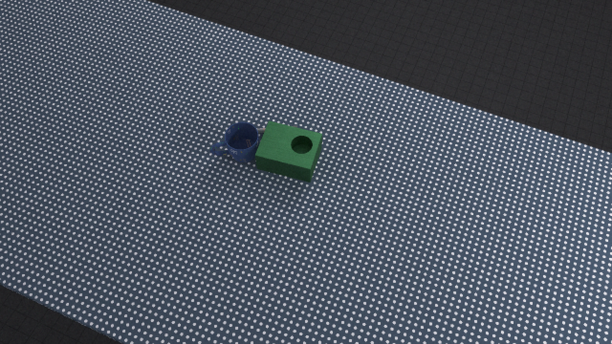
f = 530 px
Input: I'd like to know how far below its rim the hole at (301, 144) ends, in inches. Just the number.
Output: 1.3
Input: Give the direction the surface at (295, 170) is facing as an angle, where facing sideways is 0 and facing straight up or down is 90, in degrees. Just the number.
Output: 1
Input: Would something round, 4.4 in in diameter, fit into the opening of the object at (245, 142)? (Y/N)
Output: N
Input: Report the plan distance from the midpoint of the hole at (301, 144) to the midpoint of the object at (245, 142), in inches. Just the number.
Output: 5.0
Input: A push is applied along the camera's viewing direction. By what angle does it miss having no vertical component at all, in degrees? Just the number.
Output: 60
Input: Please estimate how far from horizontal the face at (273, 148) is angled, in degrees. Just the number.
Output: 0
